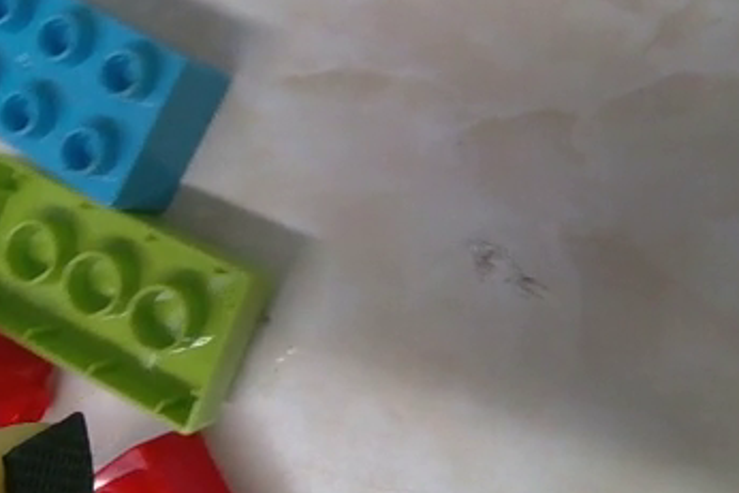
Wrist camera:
1. Which way, right or left, is the wrong direction to pan the camera to centre the blue brick at (103, 107)?
right
2. Is it true that the blue brick at (103, 107) is anywhere but the right half of the image?
yes
